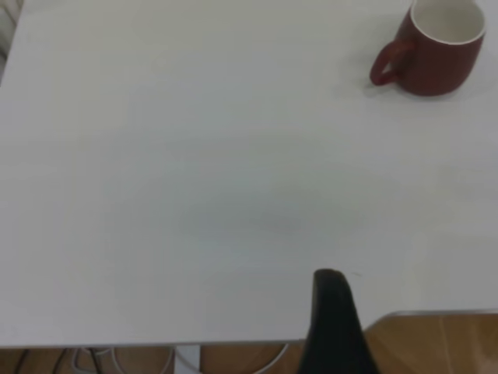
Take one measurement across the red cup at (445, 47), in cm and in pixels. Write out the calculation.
Actual size: about 8.6 cm
Edge pixels: (396, 36), (477, 55)
Size in pixels = sqrt((477 - 396)^2 + (55 - 36)^2) = 83 px
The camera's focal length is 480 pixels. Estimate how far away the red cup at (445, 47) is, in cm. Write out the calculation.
Depth = focal length * actual size / size in pixels = 480 * 8.6 / 83 = 49.7 cm
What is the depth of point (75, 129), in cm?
56.5
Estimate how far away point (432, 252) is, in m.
0.485
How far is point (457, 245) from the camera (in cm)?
48.7
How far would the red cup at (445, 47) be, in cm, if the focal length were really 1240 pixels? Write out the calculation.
Depth = focal length * actual size / size in pixels = 1240 * 8.6 / 83 = 128.5 cm
